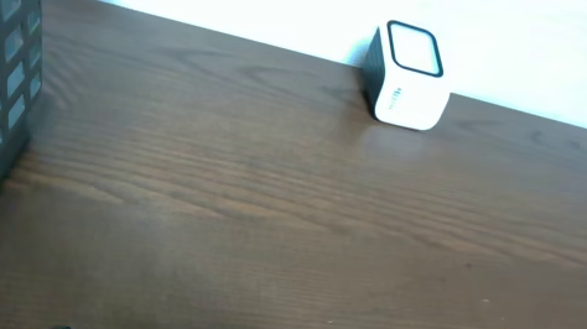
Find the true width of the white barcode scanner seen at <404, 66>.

3.7 inches

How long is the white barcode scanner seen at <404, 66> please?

5.4 inches

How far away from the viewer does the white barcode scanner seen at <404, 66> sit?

18.2 inches

